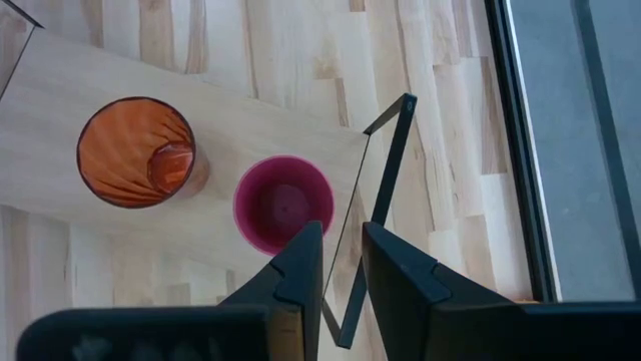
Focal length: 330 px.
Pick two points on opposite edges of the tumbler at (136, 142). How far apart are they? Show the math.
Actual span ≈ 8.9 cm
Endpoints: (136, 97), (136, 208)
Apparent span = 208 - 97 = 111 px
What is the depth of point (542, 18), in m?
1.586
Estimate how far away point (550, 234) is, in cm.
45.3
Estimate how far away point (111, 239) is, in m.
0.393
